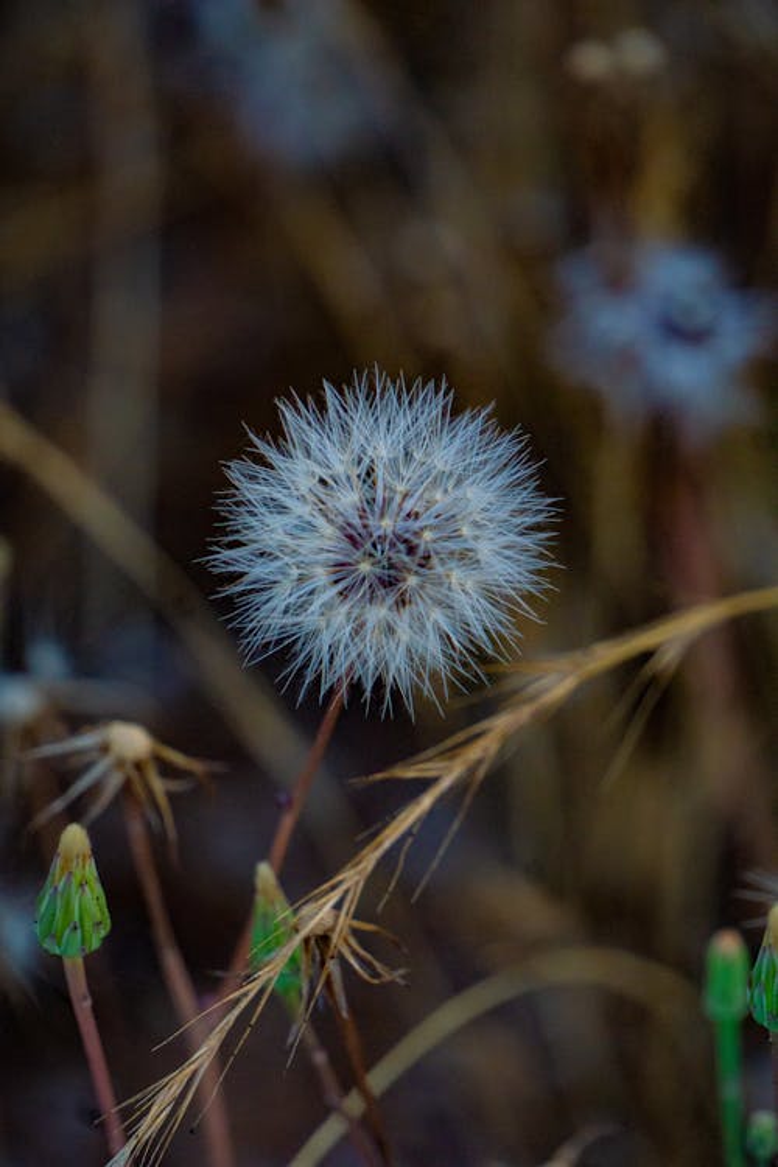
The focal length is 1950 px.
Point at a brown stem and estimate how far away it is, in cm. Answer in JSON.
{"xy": [287, 828], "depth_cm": 21.8}
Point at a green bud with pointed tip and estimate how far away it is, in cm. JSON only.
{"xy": [276, 937], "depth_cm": 20.8}
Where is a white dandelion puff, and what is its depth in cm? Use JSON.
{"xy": [381, 539], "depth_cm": 22.3}
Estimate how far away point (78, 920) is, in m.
0.204
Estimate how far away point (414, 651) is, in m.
0.217
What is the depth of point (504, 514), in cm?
22.4
